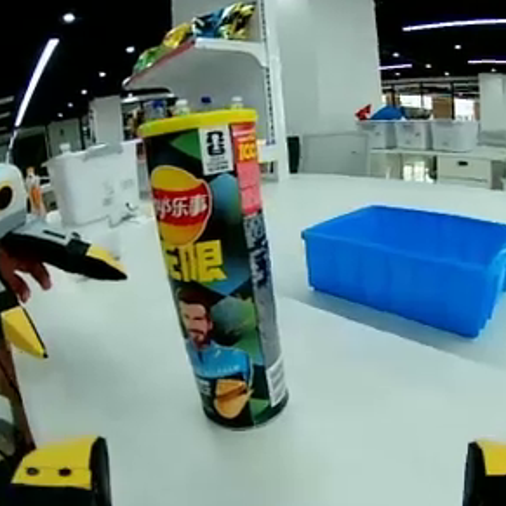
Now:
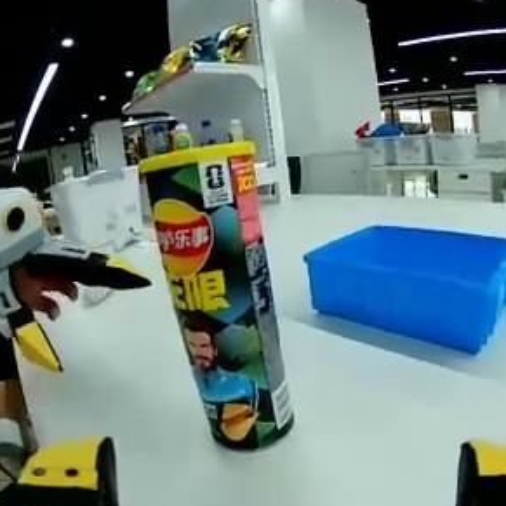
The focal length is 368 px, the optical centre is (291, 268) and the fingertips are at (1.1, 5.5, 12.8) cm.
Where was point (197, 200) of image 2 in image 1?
[196, 167]
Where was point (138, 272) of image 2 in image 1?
[117, 264]
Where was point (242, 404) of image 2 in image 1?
[236, 380]
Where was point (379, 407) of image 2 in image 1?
[375, 388]
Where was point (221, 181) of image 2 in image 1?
[222, 148]
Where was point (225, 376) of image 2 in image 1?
[219, 350]
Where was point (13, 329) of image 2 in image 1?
out of view
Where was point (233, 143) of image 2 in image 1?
[235, 110]
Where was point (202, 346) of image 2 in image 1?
[196, 319]
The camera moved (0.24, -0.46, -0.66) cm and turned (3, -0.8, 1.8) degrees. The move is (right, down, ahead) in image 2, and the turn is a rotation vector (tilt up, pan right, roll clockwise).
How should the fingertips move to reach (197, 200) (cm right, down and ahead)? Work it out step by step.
Match in image 1: (196, 167)
Lens distortion: small
Without the rotation = (196, 167) rotated by (-3, 0.8, -1.8) degrees = (200, 191)
Parallax in y = 191 - 200 = -9 px, too small to triangulate
Depth ≈ 18.5 cm
Right of the camera ≈ -4.9 cm
Down from the camera ≈ -3.5 cm
Offset = (right, down, depth) - fingertips = (-4.9, -3.5, 18.5) - (1.1, 5.5, 12.8) = (-6.0, -9.0, 5.7) cm
Is that point where the fingertips would close? no
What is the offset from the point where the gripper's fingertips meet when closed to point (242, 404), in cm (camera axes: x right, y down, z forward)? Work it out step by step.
Match in image 1: (236, 380)
Lens distortion: small
Without the rotation = (236, 380) rotated by (-3, 0.8, -1.8) degrees = (244, 403)
Parallax in x = 244 - 242 = 2 px, too small to triangulate
Depth ≈ 22.9 cm
Right of the camera ≈ -3.2 cm
Down from the camera ≈ 9.0 cm
Offset = (right, down, depth) - fingertips = (-3.2, 9.0, 22.9) - (1.1, 5.5, 12.8) = (-4.3, 3.5, 10.1) cm
Is that point where the fingertips would close? no
